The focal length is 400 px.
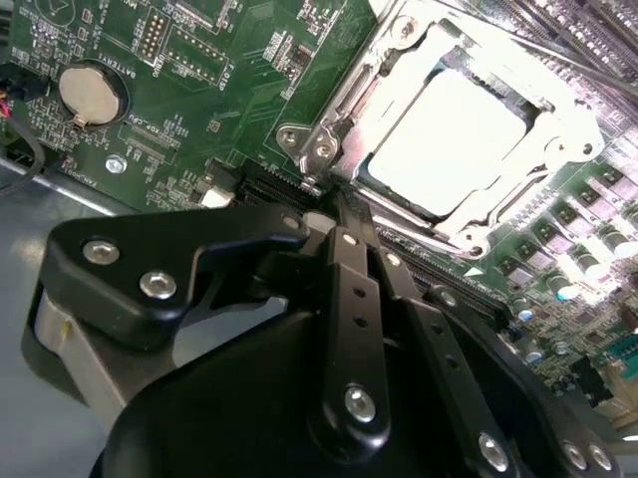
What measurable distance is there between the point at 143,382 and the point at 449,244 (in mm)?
135

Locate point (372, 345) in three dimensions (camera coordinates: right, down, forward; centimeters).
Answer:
(1.1, 2.2, 7.9)

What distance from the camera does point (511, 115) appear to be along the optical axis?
132 millimetres

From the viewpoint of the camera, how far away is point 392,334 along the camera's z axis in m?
0.102

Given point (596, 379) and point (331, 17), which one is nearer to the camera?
point (331, 17)

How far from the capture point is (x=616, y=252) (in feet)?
0.531

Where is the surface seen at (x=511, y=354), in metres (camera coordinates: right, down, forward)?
(0.053, 0.032, 0.107)

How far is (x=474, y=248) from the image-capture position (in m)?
0.174

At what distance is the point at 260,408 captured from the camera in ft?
0.213

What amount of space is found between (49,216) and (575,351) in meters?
0.261

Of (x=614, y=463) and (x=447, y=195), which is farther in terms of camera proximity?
(x=447, y=195)

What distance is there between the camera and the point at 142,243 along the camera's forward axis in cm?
8.1

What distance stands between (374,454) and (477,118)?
0.365ft

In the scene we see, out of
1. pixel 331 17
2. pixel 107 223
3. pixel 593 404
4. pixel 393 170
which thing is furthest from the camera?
pixel 593 404

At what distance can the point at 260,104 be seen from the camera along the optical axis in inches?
5.54

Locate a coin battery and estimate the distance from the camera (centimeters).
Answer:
(93, 92), 13.4 centimeters

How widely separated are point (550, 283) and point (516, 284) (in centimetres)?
1.4

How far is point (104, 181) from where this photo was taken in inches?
6.31
